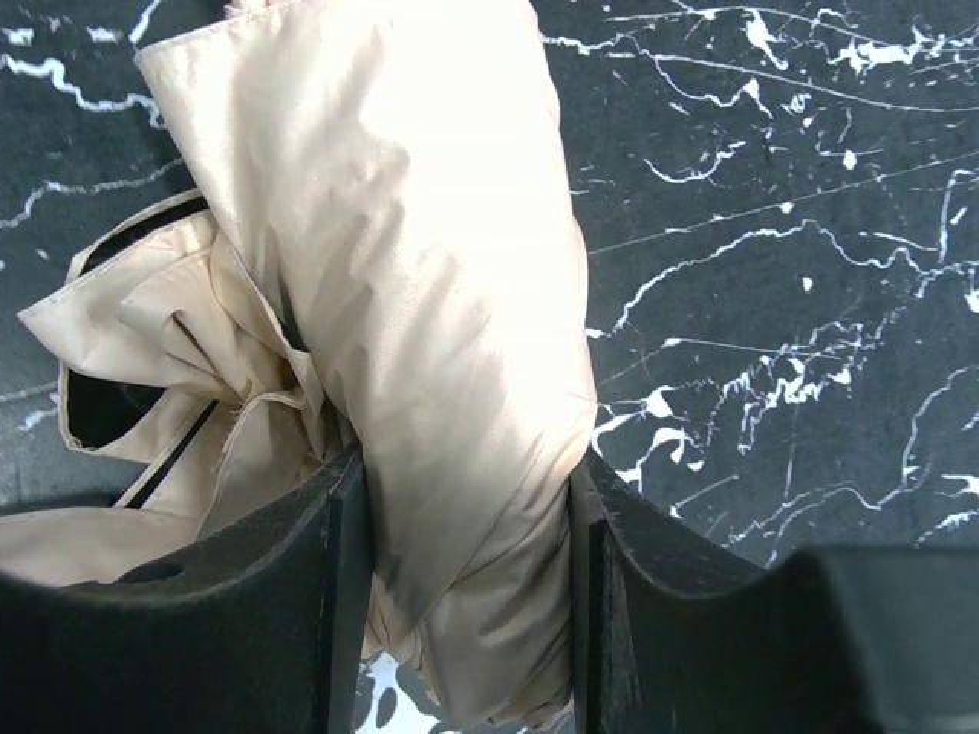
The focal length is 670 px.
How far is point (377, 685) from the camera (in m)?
0.166
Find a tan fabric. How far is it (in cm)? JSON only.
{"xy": [361, 110], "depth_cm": 11.0}
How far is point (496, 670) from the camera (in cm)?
12.3
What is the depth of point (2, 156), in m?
0.130
